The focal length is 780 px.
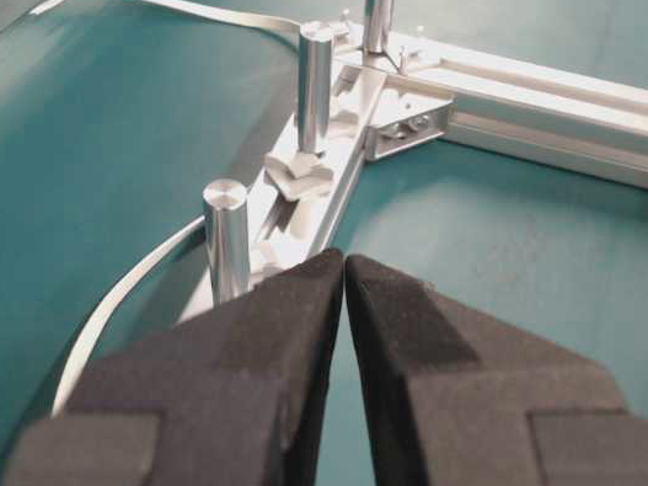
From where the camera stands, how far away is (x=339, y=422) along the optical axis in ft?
0.85

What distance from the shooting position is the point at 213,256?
0.22m

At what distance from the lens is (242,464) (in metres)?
0.09

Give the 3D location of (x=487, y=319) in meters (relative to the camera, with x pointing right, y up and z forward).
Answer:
(0.024, -0.011, 0.114)

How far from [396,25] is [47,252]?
226 millimetres

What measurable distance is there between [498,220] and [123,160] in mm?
161

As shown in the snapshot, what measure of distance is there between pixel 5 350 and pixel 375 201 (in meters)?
0.15

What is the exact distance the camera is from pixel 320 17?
42.0cm

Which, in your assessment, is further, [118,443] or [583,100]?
[583,100]

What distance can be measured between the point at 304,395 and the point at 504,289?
0.22 m

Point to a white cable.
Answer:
[123, 284]

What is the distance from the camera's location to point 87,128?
349 mm

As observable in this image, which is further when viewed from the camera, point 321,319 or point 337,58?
point 337,58

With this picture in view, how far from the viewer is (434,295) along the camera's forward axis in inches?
5.02

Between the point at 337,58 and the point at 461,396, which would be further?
the point at 337,58

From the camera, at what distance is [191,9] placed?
0.42 meters

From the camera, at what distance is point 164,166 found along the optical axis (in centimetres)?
33.5

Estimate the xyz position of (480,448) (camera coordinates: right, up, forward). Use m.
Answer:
(0.018, -0.023, 0.088)
